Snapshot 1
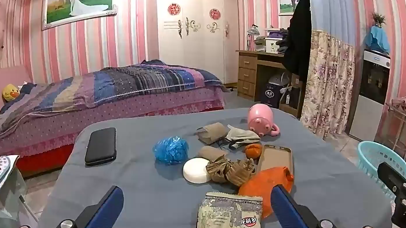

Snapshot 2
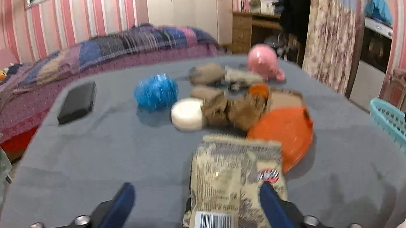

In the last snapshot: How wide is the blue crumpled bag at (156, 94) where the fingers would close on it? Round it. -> It measures about 0.08 m.
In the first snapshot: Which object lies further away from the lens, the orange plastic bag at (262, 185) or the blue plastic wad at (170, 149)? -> That would be the blue plastic wad.
